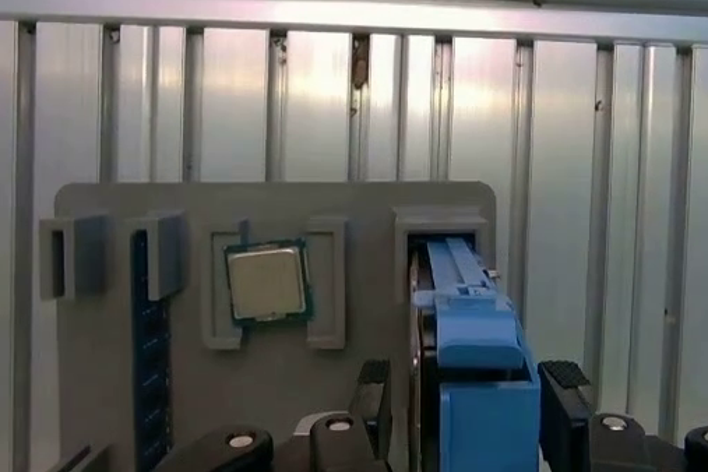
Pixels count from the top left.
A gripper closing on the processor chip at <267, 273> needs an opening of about 3.4 cm.
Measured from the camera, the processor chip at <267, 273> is 24.7 cm away.
